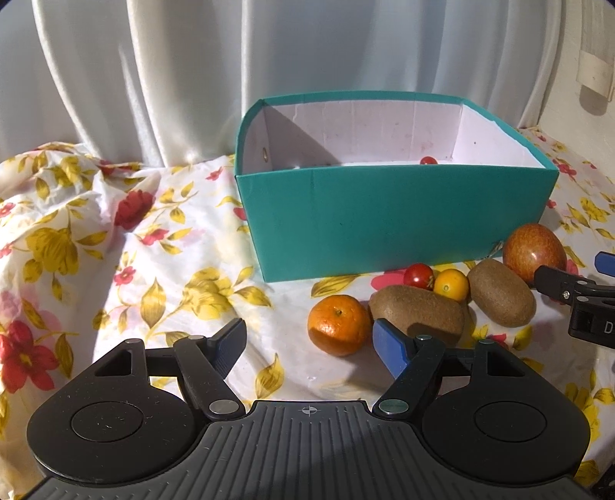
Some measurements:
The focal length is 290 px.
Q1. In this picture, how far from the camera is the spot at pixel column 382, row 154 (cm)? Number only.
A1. 39

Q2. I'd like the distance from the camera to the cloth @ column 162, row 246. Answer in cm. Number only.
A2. 30

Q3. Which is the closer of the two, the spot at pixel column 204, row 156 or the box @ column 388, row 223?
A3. box @ column 388, row 223

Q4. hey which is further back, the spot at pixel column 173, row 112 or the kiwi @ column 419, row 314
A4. spot at pixel column 173, row 112

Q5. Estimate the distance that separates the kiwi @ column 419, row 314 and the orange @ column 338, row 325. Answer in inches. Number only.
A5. 2

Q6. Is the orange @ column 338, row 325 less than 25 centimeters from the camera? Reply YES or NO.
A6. YES

